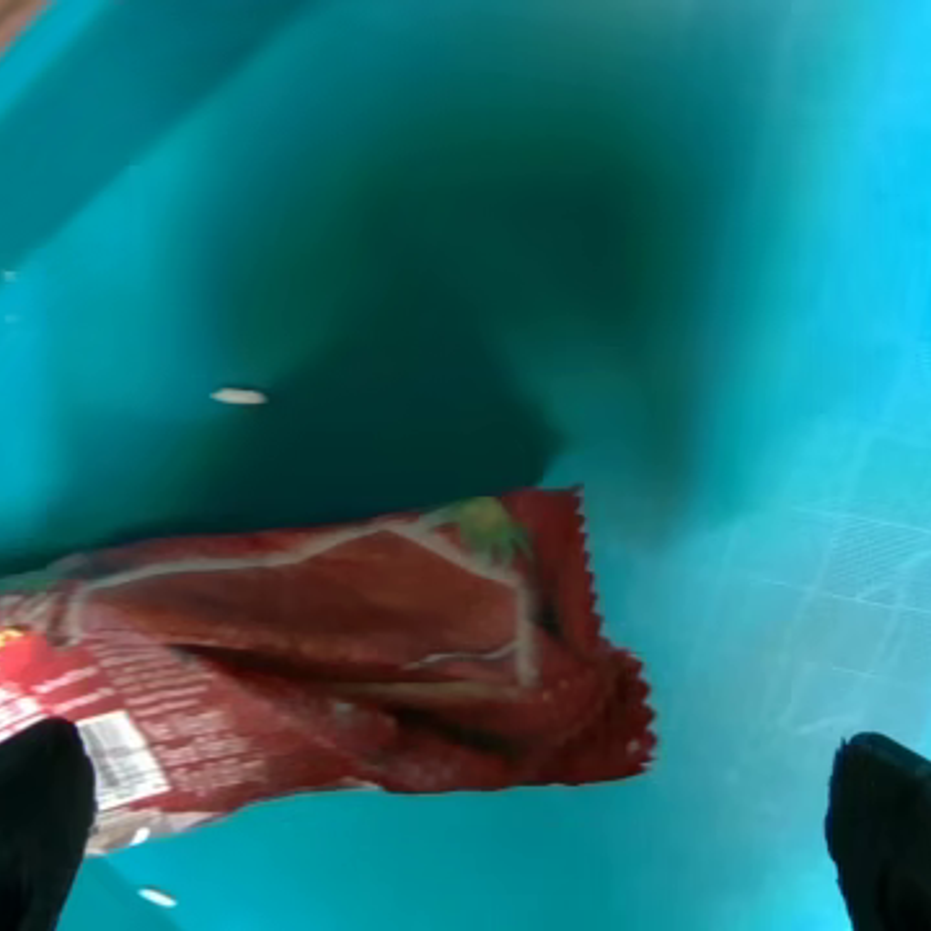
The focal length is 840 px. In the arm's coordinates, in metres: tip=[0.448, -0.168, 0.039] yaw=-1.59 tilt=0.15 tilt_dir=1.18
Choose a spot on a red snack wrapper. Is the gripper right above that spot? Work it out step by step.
Red snack wrapper: at (267, 663)
Going straight down, the gripper lands at: (470, 696)
Error right in the image ~ -0.027 m
Error up in the image ~ 0.001 m
Image right, in the arm's axes = (cos(yaw), sin(yaw)) = (cos(-1.59), sin(-1.59)) = (-0.019, -1.000)
Image up, in the arm's axes = (-sin(yaw), cos(yaw)) = (1.000, -0.019)
Move = error right * image right + error up * image up = -0.027 * (-0.019, -1.000) + 0.001 * (1.000, -0.019) = (0.002, 0.027) m
Goal = tip + move = (0.448, -0.168) + (0.002, 0.027) = (0.450, -0.141) m
Distance to move = sqrt(0.002**2 + 0.027**2) = 0.027 m
Lined up (within 0.02 m)? 0.027 >= 0.02, so no
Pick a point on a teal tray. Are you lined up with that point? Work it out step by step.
Teal tray: at (808, 270)
Going straight down, the gripper lands at: (470, 696)
Error right in the image ~ 0.040 m
Error up in the image ~ 0.050 m
Image right, in the arm's axes = (cos(yaw), sin(yaw)) = (cos(-1.59), sin(-1.59)) = (-0.019, -1.000)
Image up, in the arm's axes = (-sin(yaw), cos(yaw)) = (1.000, -0.019)
Move = error right * image right + error up * image up = 0.040 * (-0.019, -1.000) + 0.050 * (1.000, -0.019) = (0.049, -0.041) m
Goal = tip + move = (0.448, -0.168) + (0.049, -0.041) = (0.497, -0.209) m
Distance to move = sqrt(0.049**2 + (-0.041)**2) = 0.064 m
Lined up (within 0.02 m)? 0.064 >= 0.02, so no
